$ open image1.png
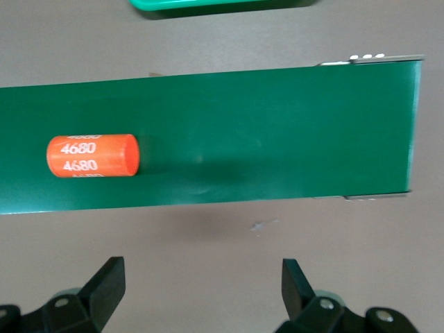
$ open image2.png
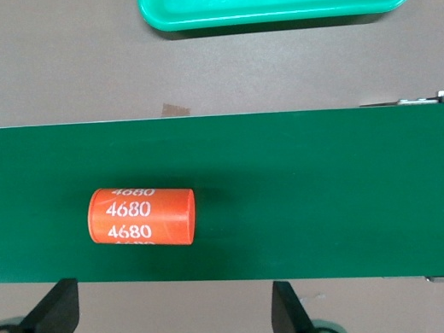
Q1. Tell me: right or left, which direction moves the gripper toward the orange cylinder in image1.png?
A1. Left.

